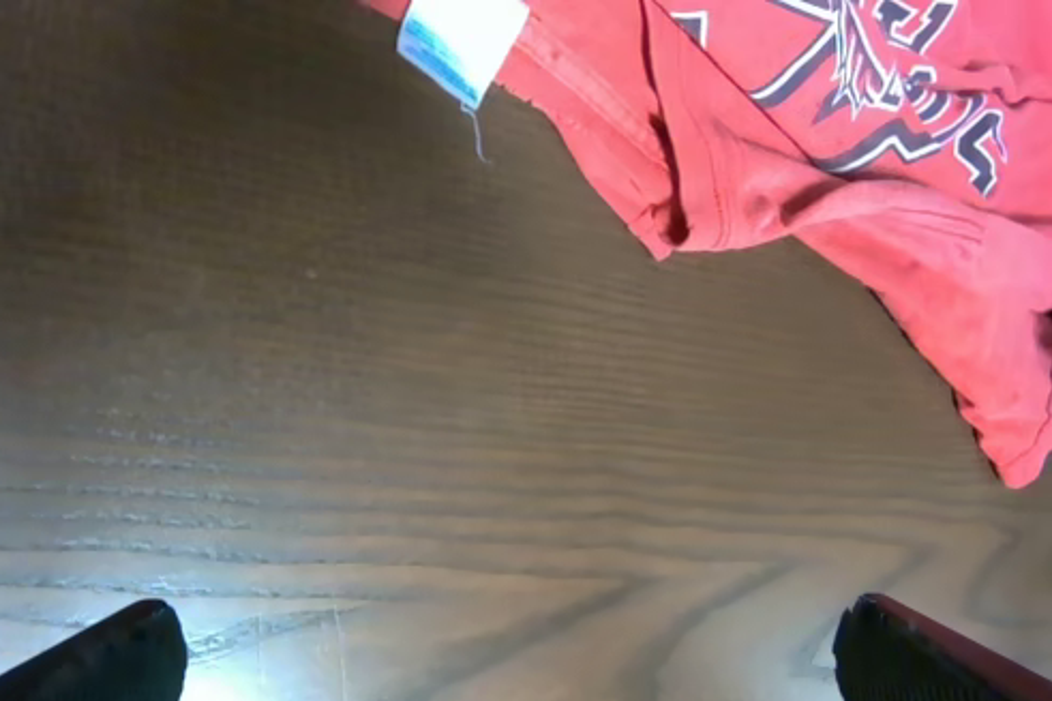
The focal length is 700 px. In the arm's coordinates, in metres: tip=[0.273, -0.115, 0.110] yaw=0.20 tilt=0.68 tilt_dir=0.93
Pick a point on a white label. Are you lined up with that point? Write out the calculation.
White label: at (453, 46)
Where the gripper would land if lowered vertically: (292, 493)
Error right in the picture ≈ 0.047 m
Error up in the picture ≈ 0.136 m
Picture right, in the arm's axes = (cos(yaw), sin(yaw)) = (cos(0.20), sin(0.20)) = (0.980, 0.199)
Picture up, in the arm's axes = (-sin(yaw), cos(yaw)) = (-0.199, 0.980)
Move = error right × picture right + error up × picture up = 0.047 × (0.980, 0.199) + 0.136 × (-0.199, 0.980) = (0.019, 0.143) m
New position = tip + move = (0.273, -0.115) + (0.019, 0.143) = (0.292, 0.028) m
Distance to move = √(0.019² + 0.143²) = 0.144 m
Lined up (within 0.02 m)? 0.144 ≥ 0.02, so no
